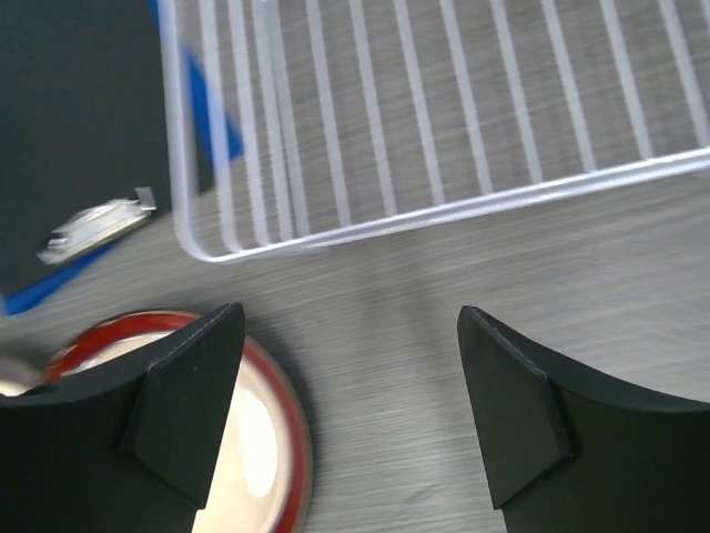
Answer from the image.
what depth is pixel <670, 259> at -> About 0.256 meters.
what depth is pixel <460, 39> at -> About 0.303 meters.
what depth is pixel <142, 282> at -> About 0.343 meters.
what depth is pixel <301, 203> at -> About 0.318 meters.
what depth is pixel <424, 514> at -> About 0.272 meters.
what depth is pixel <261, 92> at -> About 0.338 meters.
